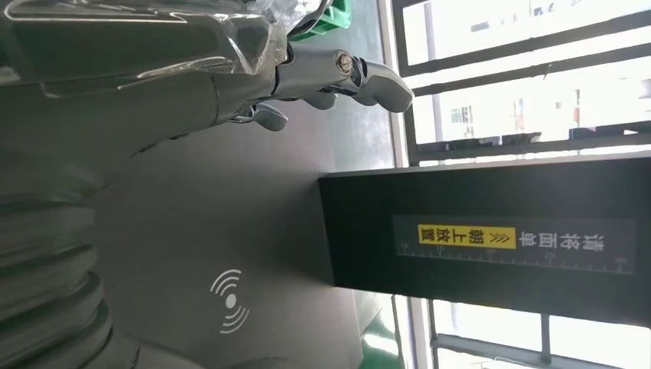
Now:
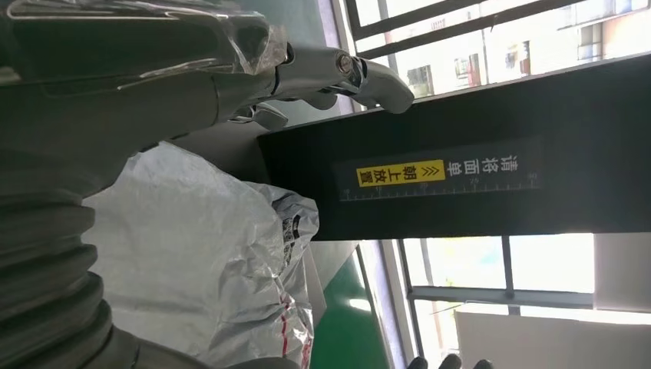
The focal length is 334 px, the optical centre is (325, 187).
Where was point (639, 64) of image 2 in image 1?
out of view
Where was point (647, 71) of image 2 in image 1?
out of view
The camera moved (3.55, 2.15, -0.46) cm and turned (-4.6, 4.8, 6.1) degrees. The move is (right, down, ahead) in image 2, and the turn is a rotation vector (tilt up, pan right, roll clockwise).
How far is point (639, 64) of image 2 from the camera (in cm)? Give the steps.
In image 1: out of view, so can't triangulate
Estimated depth ≈ 23.8 cm
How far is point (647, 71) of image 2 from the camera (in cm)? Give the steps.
In image 1: out of view, so can't triangulate
Estimated depth ≈ 23.7 cm
